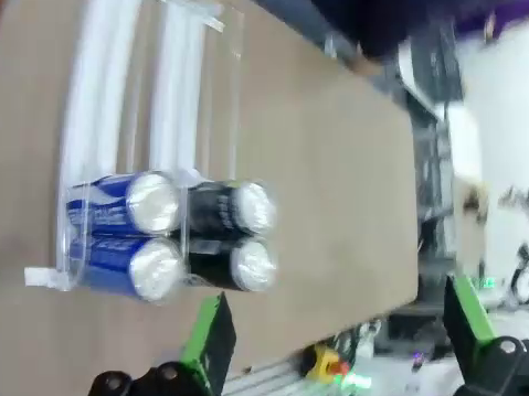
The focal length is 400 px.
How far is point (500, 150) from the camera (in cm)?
423.8
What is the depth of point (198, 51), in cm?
52.8
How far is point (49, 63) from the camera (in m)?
0.34
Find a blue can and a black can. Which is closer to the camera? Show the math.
Blue can: pixel (141, 268), depth ≈ 27.7 cm
Black can: pixel (228, 210), depth ≈ 37.7 cm
Comparison: 27.7 < 37.7
Answer: blue can
